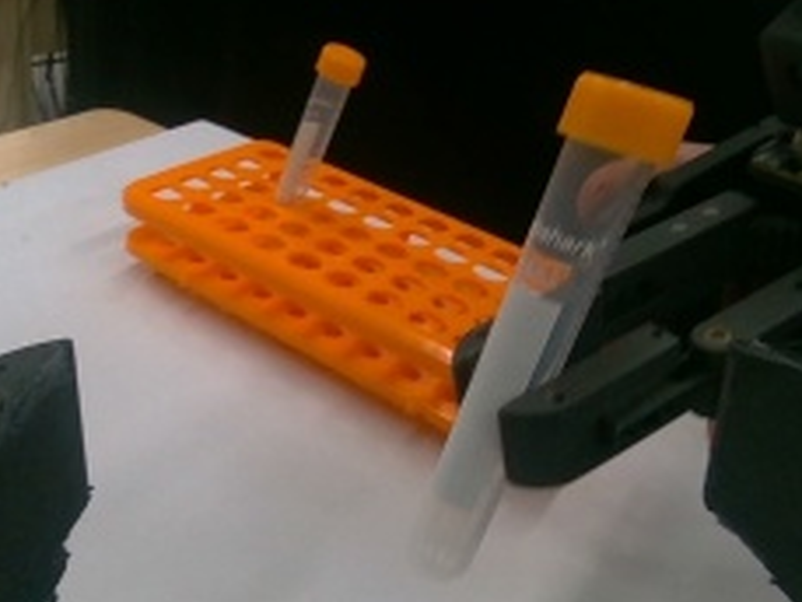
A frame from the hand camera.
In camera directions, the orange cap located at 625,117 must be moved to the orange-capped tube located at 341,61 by 4 cm left, 10 cm up and 22 cm forward.
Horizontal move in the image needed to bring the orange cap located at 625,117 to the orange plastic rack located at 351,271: left.
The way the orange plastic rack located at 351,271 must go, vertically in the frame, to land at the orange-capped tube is up.
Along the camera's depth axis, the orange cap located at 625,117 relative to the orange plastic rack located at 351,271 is closer.
